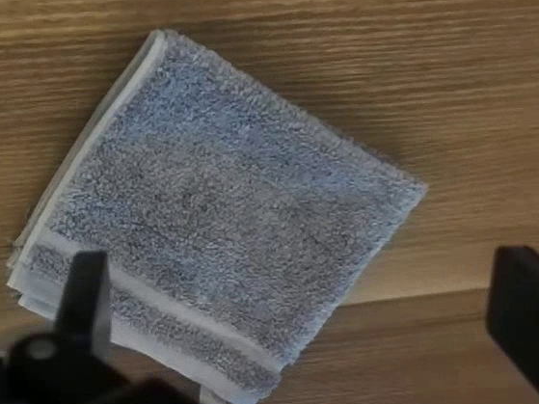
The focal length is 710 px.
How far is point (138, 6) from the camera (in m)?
0.356
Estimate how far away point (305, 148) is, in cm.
35.7
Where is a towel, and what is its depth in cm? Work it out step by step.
Location: (242, 210)
Edge pixels: (70, 149), (331, 311)
Span in pixels = √((331 - 70)² + (311 - 149)²) = 307 px
Actual span ≈ 17.3 cm
Depth = focal length · actual span / span in pixels = 710 · 17.3 / 307 = 40.0 cm
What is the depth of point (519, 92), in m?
0.384
